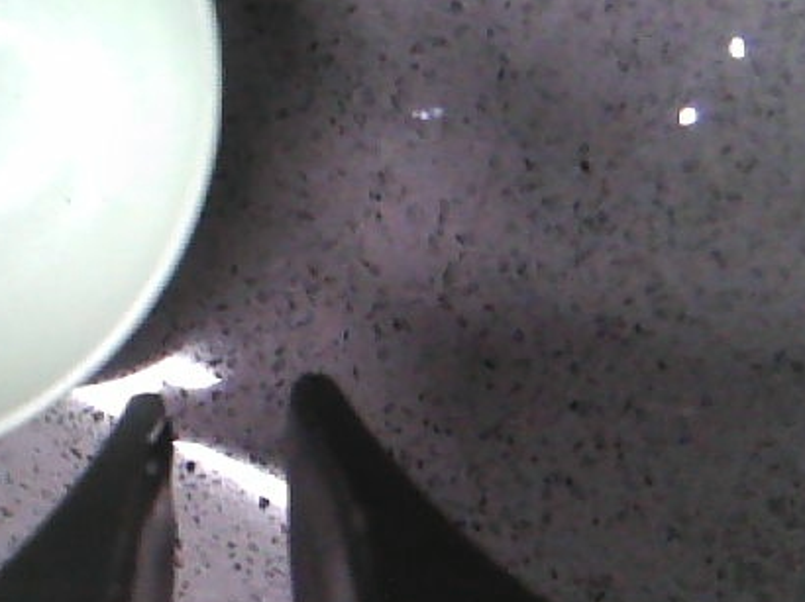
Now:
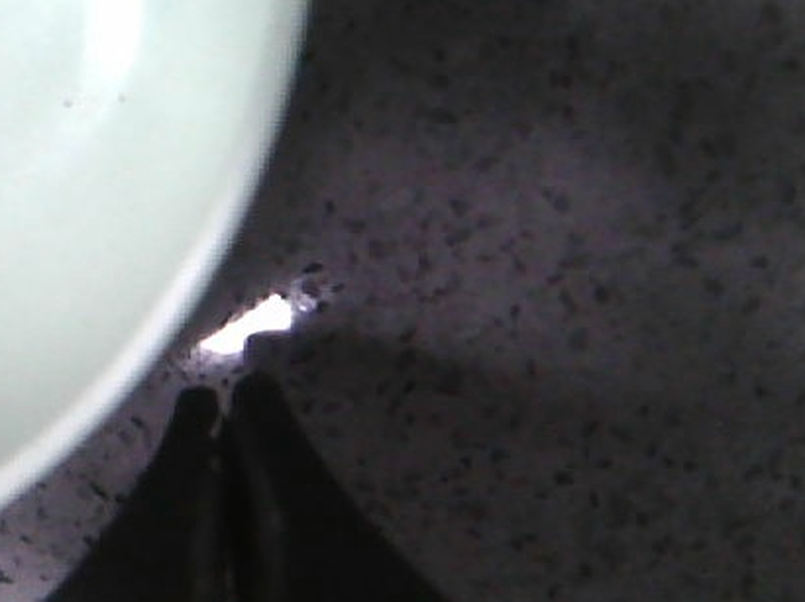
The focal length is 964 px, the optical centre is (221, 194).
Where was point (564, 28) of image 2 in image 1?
[376, 164]
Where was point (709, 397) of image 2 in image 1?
[460, 389]
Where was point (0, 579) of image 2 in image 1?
[5, 514]
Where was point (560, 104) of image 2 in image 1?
[374, 210]
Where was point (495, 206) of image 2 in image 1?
[336, 271]
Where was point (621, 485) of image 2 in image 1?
[409, 445]
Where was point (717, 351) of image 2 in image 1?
[464, 361]
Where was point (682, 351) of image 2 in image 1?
[444, 361]
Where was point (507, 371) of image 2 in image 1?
[342, 374]
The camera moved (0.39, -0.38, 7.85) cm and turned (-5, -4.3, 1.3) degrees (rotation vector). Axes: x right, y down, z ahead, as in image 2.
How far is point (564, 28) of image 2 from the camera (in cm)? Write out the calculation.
Match in image 1: (376, 164)
Lens distortion: small
Without the rotation = (376, 164) rotated by (5, 4.3, -1.3) degrees = (451, 74)
Disparity in x = 451 - 564 = -113 px
Pixels from centre = 451 - 221 = 230 px
Depth = (focal length × move right - pixels from centre × move ahead) / disparity = (964 × 0.39 - 230 × 7.85) / (-113) = (375.96 - 1805.5) / (-113) = -1429.54 / (-113) = 12.7 cm
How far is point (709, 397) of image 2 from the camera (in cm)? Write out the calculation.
Match in image 1: (460, 389)
Lens distortion: small
Without the rotation = (460, 389) rotated by (5, 4.3, -1.3) degrees = (538, 300)
Disparity in x = 538 - 709 = -171 px
Pixels from centre = 538 - 221 = 317 px
Depth = (focal length × move right - pixels from centre × move ahead) / disparity = (964 × 0.39 - 317 × 7.85) / (-171) = (375.96 - 2488.45) / (-171) = -2112.49 / (-171) = 12.4 cm
